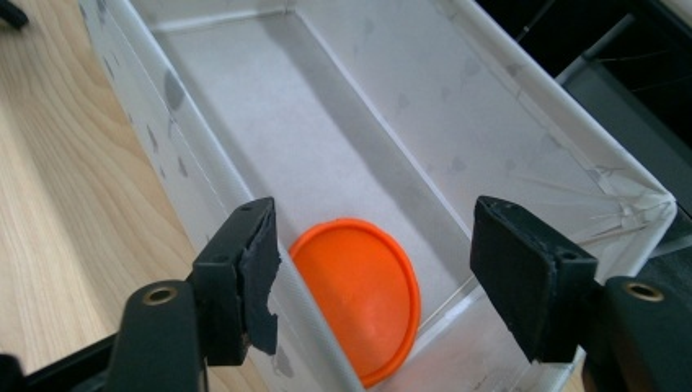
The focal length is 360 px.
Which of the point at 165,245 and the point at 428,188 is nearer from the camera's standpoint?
the point at 165,245

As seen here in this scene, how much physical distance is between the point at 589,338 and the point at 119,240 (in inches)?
13.46

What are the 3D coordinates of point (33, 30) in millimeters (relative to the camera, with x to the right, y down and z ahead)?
(-334, -177, 379)

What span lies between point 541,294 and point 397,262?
0.917 ft

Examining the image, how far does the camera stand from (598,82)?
136.1cm

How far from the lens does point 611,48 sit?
4.506 ft

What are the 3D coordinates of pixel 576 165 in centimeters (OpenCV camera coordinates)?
(19.9, -2.6, 30.3)

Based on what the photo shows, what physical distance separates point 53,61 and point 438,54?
0.402m

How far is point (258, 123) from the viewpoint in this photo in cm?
40.7

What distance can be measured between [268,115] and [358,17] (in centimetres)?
16.3

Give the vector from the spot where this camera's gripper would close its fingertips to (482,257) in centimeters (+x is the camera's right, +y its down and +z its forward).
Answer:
(2.9, 1.0, -1.5)

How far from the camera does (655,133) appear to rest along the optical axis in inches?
50.83

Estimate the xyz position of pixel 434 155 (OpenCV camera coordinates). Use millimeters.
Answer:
(107, -47, 423)

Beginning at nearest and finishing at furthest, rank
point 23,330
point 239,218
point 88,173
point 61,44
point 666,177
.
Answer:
point 239,218
point 23,330
point 88,173
point 61,44
point 666,177

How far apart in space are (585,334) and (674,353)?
0.75 inches

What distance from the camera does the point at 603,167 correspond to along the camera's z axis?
0.942 ft

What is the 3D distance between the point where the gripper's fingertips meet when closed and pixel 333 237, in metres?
0.231

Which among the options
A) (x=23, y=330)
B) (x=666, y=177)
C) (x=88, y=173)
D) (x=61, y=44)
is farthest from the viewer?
(x=666, y=177)

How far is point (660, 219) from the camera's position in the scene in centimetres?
25.0

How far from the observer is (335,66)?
485mm

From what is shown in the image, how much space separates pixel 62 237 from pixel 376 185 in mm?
302

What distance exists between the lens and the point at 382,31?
409 millimetres

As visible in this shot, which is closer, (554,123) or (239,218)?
(239,218)

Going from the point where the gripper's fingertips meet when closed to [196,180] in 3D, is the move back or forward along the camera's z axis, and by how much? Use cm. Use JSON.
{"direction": "forward", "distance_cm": 7.0}

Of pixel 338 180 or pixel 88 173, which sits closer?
pixel 88 173

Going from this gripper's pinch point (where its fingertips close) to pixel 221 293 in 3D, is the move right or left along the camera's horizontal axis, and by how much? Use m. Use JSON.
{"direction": "left", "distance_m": 0.033}

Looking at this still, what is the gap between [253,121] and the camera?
40.6cm
